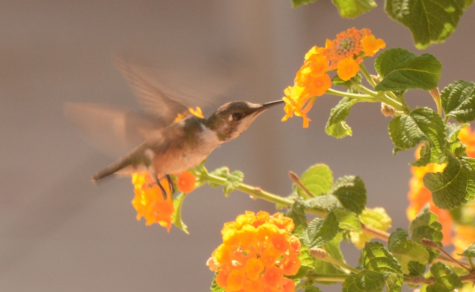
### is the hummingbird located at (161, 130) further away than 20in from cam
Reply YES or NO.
NO

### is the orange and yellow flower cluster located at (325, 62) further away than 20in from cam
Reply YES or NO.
NO

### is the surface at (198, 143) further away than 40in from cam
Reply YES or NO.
NO

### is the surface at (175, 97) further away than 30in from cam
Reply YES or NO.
NO

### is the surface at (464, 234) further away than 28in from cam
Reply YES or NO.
NO

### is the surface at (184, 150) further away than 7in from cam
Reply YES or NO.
YES

